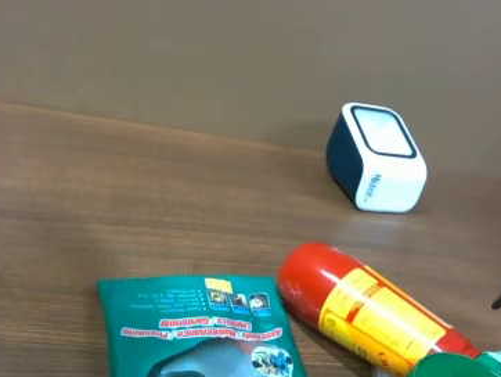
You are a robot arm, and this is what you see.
Which side border of the image, left or right, has less space between it and the white barcode scanner located at 375,160?
1) left
2) right
2
Which half of the photo should I crop off to remove the white barcode scanner located at 375,160, left or right?
1) left
2) right
2
